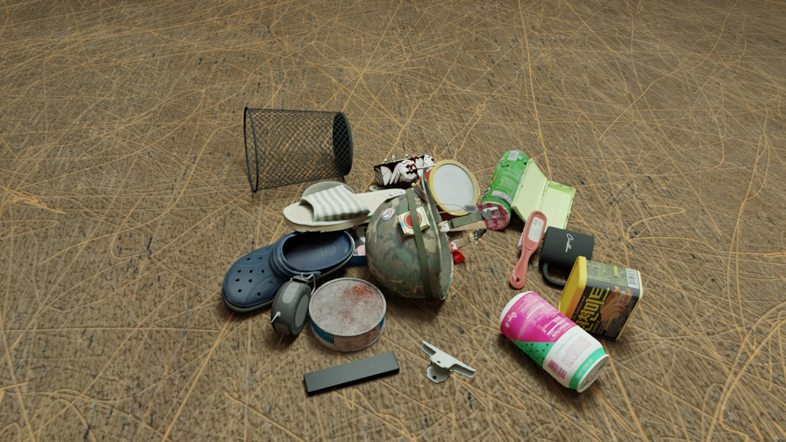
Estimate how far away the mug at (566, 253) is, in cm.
107.7
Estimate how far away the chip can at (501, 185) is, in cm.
123.8
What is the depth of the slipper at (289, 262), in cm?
100.0
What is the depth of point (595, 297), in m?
0.921
